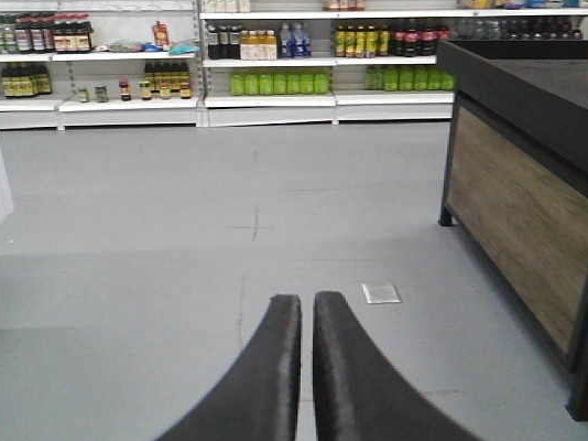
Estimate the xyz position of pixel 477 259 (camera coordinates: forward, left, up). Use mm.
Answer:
(2039, -683, -146)

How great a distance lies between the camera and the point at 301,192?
2665 mm

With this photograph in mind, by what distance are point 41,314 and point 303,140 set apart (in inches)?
79.39

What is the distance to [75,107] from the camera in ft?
11.840

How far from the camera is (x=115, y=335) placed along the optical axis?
166.9 centimetres

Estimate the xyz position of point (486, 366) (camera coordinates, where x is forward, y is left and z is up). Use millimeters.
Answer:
(1511, -525, -399)

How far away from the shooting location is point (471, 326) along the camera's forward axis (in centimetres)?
167.5

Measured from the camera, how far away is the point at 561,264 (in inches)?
53.27

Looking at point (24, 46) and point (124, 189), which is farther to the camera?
point (24, 46)

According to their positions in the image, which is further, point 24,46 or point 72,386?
point 24,46

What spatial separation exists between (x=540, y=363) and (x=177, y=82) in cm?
296.0

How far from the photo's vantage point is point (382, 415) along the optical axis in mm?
73

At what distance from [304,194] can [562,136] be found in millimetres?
1552

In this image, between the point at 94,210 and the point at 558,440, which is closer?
the point at 558,440

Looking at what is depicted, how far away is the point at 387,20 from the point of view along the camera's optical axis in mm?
3781

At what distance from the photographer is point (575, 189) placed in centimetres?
125.3

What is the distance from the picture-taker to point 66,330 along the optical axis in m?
1.694

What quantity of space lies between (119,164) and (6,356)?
5.310ft

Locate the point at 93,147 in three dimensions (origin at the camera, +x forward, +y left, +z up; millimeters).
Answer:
(3336, 1222, 447)

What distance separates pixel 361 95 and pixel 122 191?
74.76 inches

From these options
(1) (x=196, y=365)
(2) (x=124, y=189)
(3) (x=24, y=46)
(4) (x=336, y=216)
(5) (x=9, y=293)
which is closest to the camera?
(1) (x=196, y=365)

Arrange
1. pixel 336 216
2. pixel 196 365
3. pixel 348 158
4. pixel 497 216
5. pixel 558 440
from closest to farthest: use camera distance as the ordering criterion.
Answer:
pixel 558 440
pixel 196 365
pixel 497 216
pixel 336 216
pixel 348 158

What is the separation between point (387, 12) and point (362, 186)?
153.8cm
